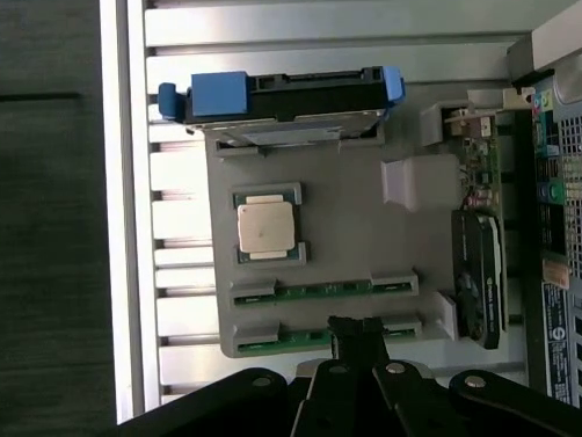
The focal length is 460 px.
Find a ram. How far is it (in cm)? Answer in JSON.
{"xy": [324, 289], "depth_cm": 35.6}
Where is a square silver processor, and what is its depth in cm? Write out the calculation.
Pixel: (269, 226)
Opposite edges: (264, 194), (268, 257)
Size in the image = √((268 − 264)² + (257 − 194)²) = 63 px
Physical size ≈ 4.9 cm
Distance from the camera = focal length × physical size / size in the image = 460 × 4.9 / 63 = 35.8 cm
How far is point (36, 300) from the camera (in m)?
1.188
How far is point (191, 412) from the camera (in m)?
0.086
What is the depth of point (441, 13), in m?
0.387
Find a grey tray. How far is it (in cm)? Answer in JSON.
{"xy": [347, 217], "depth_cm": 36.9}
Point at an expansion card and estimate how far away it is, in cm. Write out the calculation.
Pixel: (480, 275)
Opposite edges: (473, 113), (482, 345)
Size in the image = √((482 − 473)² + (345 − 113)²) = 232 px
Physical size ≈ 15.6 cm
Distance from the camera = focal length × physical size / size in the image = 460 × 15.6 / 232 = 30.9 cm
